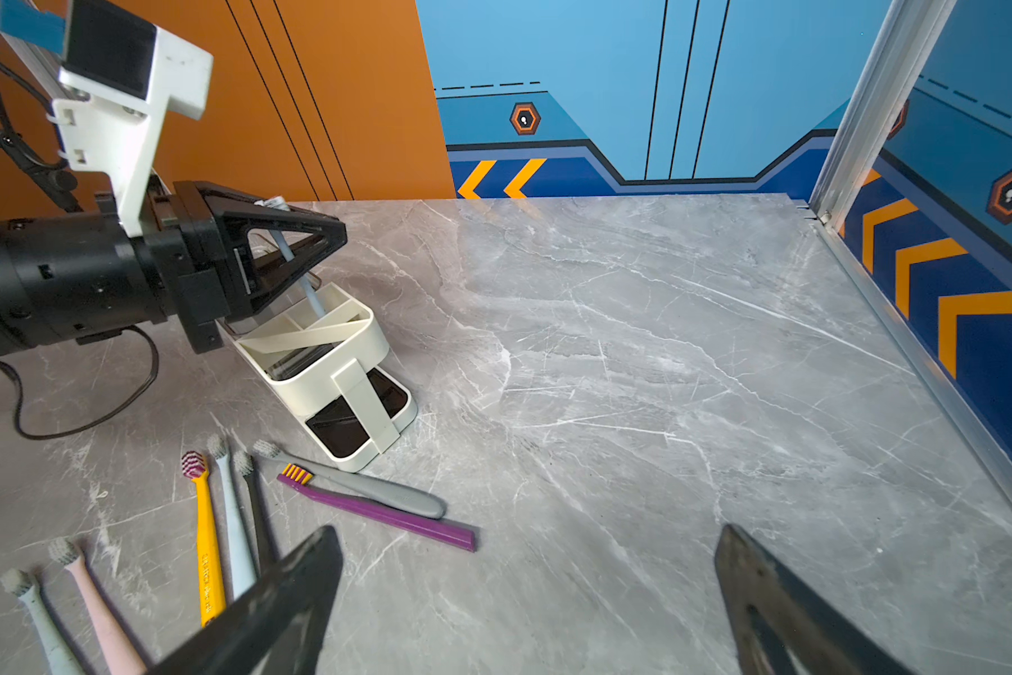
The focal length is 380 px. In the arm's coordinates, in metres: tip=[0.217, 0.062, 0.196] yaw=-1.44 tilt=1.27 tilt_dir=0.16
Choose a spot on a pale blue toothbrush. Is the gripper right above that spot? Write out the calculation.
Pale blue toothbrush: pixel (314, 300)
Spot straight below the gripper: (561, 667)
Gap right in the picture ≈ -0.182 m
Gap up in the picture ≈ 0.197 m
Picture right, in the arm's axes = (cos(yaw), sin(yaw)) = (cos(-1.44), sin(-1.44)) = (0.130, -0.991)
Picture up, in the arm's axes = (-sin(yaw), cos(yaw)) = (0.991, 0.130)
Move = gap right × picture right + gap up × picture up = -0.182 × (0.130, -0.991) + 0.197 × (0.991, 0.130) = (0.172, 0.206) m
New position = tip + move = (0.217, 0.062) + (0.172, 0.206) = (0.389, 0.268) m
Distance to move = √(0.172² + 0.206²) = 0.268 m
Lined up (within 0.02 m)? 0.268 ≥ 0.02, so no
